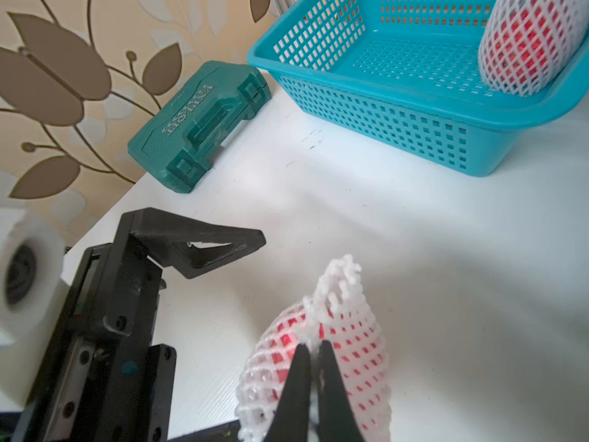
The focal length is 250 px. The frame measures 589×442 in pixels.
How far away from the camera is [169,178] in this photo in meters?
0.396

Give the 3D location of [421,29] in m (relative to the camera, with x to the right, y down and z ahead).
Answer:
(0.192, -0.269, 0.357)

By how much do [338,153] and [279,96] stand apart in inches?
7.74

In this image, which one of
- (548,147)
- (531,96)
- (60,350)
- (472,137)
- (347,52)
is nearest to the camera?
(60,350)

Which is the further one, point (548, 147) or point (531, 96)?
point (531, 96)

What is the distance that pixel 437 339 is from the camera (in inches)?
7.32

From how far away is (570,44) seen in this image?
0.675 feet

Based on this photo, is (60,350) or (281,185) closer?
(60,350)

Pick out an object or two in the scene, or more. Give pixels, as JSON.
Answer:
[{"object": "mesh", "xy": [337, 306]}]

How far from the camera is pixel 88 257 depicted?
0.543 feet

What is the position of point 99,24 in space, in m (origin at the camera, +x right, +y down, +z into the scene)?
(-0.341, -0.321, 0.449)

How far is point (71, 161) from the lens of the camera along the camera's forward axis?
0.513 metres

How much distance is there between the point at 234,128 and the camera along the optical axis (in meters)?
0.459

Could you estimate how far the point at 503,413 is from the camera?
0.154m

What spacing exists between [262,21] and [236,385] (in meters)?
0.715

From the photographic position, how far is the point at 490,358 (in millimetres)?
168

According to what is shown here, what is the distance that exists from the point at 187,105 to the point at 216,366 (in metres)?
0.408

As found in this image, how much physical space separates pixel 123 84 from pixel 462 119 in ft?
1.967
